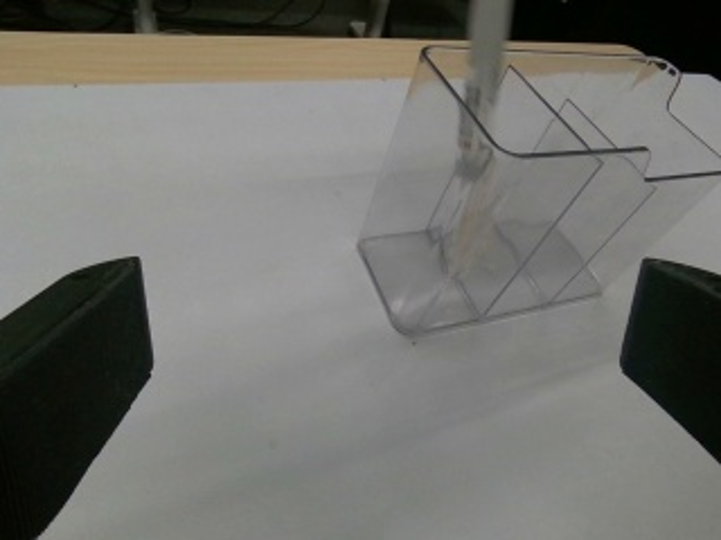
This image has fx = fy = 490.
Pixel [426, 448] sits 7.4 inches from the camera.
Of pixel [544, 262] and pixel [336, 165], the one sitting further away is pixel [336, 165].
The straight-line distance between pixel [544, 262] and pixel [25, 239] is 8.6 inches.
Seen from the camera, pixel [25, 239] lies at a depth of 8.1 inches.
